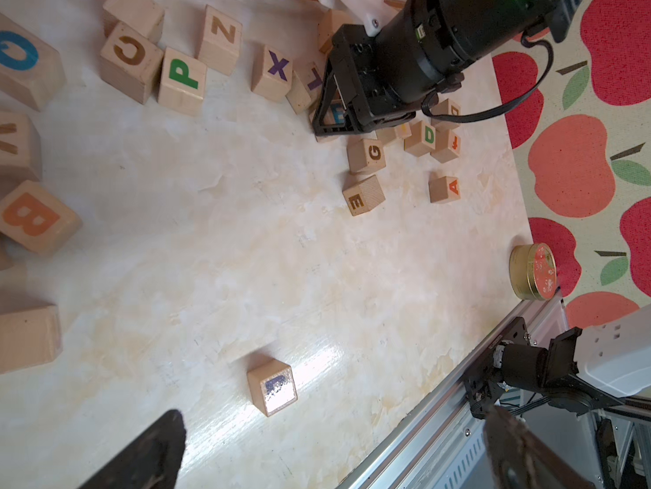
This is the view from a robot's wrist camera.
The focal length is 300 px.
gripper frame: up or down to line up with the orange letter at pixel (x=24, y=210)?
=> up
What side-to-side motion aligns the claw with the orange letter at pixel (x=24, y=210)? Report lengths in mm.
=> 171 mm to the left
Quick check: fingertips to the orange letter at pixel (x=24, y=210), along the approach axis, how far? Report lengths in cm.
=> 9.7 cm
